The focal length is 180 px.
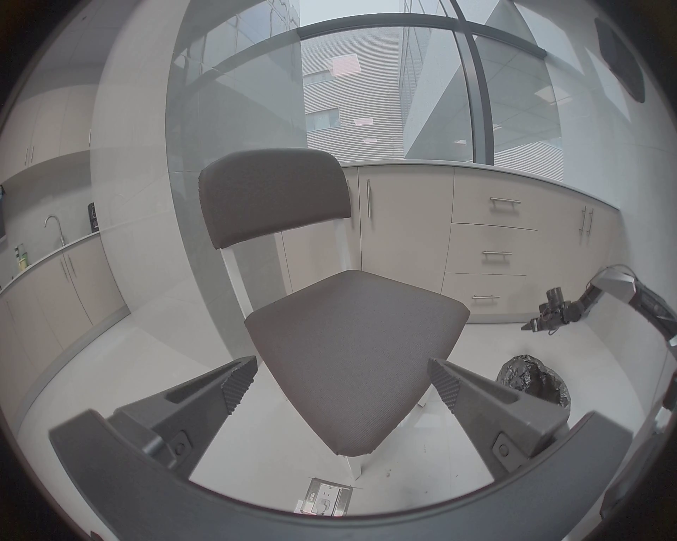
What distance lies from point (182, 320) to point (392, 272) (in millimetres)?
915

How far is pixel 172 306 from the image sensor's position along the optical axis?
1.824ft

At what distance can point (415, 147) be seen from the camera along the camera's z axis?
1017mm

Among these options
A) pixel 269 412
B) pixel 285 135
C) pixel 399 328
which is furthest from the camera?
pixel 285 135

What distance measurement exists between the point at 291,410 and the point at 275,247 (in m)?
0.72

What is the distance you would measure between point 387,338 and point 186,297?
62.9 cm

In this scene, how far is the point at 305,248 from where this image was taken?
85.4 cm

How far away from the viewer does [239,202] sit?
0.34m

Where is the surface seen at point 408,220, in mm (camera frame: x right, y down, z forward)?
(280, -203, 700)

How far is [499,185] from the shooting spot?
0.54 m

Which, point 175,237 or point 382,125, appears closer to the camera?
point 175,237

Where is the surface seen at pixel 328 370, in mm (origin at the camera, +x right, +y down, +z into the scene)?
(-15, 141, 239)

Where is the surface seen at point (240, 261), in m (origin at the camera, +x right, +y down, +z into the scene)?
(-0.377, -0.036, 0.648)

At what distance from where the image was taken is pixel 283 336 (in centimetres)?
31.5

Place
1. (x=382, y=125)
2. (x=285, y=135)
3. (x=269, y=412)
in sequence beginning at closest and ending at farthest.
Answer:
(x=269, y=412) → (x=285, y=135) → (x=382, y=125)

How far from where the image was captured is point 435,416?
0.48 m

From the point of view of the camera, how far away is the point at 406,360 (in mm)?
240

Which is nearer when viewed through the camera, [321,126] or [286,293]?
[286,293]

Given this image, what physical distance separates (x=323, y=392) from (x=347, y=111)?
1558 mm

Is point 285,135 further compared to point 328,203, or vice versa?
point 285,135

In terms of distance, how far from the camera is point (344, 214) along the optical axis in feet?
1.76

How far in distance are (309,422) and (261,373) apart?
2.207 ft

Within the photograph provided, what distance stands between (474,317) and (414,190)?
0.75 meters
